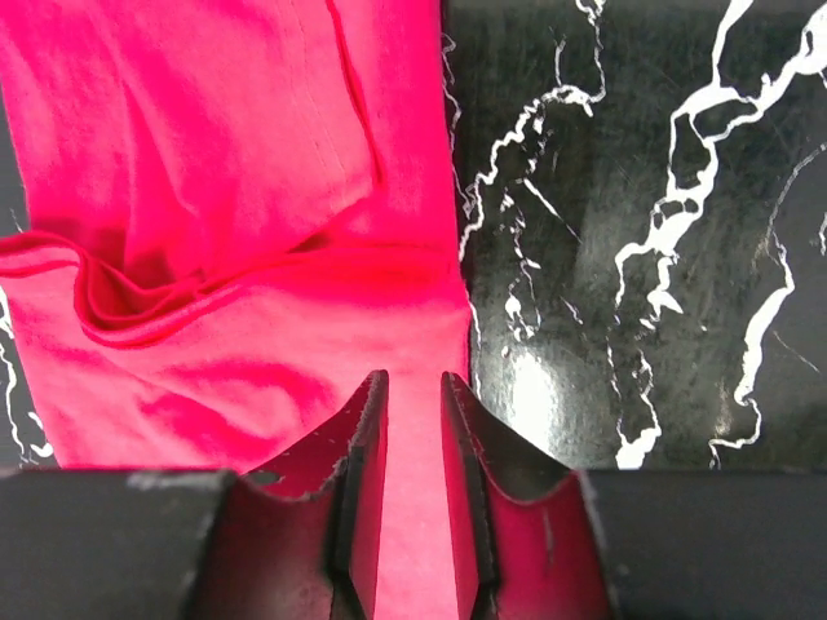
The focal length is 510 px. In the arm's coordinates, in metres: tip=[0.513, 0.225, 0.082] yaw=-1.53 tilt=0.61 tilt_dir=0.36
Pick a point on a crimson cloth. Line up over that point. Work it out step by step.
Crimson cloth: at (239, 244)
Spot straight below the gripper: (442, 327)
Offset right in the image ≈ -0.083 m
Offset up in the image ≈ 0.030 m
Image right, in the arm's axes = (cos(yaw), sin(yaw)) = (cos(-1.53), sin(-1.53)) = (0.041, -0.999)
Image up, in the arm's axes = (-sin(yaw), cos(yaw)) = (0.999, 0.041)
Move = offset right × image right + offset up × image up = -0.083 × (0.041, -0.999) + 0.030 × (0.999, 0.041) = (0.027, 0.084) m
New position = tip + move = (0.513, 0.225) + (0.027, 0.084) = (0.540, 0.309) m
Length of the move = √(0.027² + 0.084²) = 0.088 m
Lined up before the move (within 0.02 m)? 0.088 ≥ 0.02, so no
